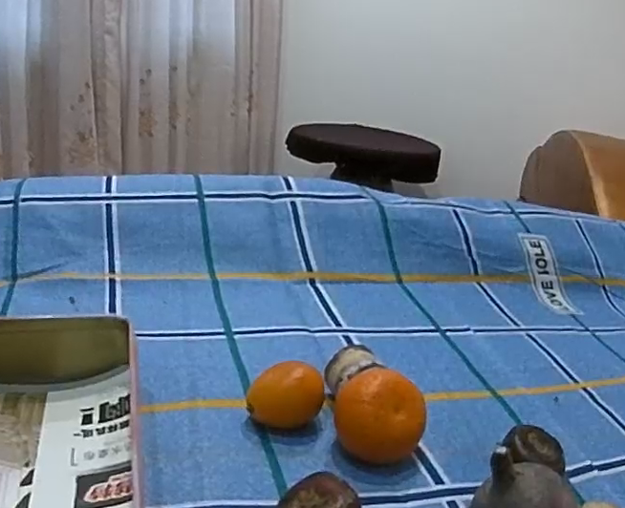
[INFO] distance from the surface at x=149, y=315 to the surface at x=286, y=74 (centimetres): 244.0
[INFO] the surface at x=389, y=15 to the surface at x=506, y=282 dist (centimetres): 228.8
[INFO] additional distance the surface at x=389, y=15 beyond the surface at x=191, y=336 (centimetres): 213.6
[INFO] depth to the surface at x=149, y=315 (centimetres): 39.2
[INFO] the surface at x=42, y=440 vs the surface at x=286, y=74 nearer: surface at x=42, y=440
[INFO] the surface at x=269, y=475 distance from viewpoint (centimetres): 25.9
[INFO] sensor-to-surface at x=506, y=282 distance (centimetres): 51.6
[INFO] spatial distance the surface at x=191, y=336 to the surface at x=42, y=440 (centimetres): 13.3
